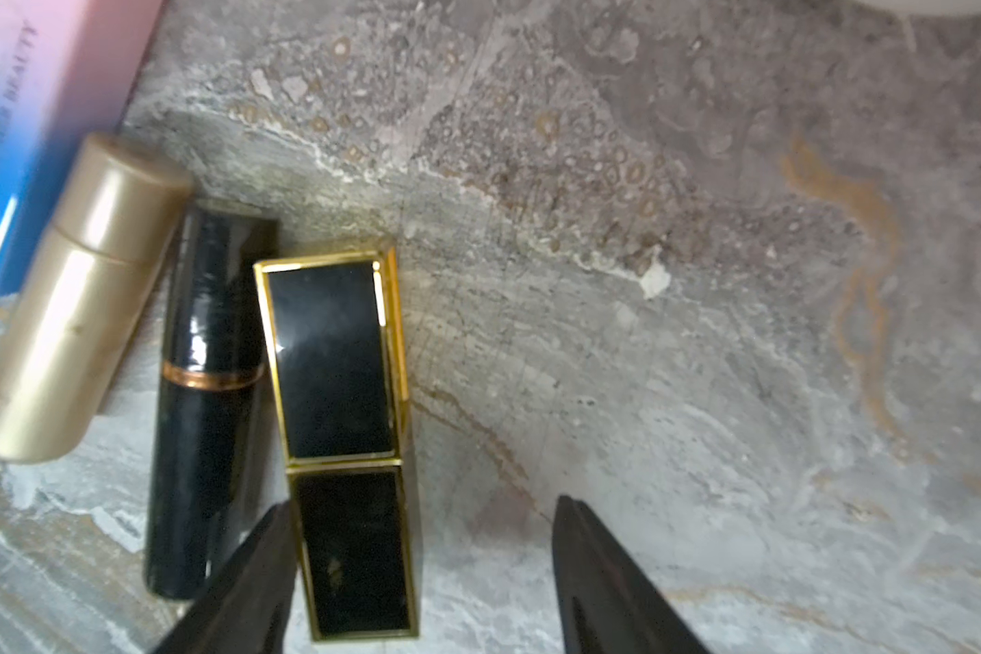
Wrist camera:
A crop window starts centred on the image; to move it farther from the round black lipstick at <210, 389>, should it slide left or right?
right

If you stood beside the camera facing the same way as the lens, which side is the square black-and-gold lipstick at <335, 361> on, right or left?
left

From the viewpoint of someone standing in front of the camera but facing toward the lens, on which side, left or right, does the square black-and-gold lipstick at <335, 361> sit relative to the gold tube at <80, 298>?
left

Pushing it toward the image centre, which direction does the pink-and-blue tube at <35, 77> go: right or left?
right

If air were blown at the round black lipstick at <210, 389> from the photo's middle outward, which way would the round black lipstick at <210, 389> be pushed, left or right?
left

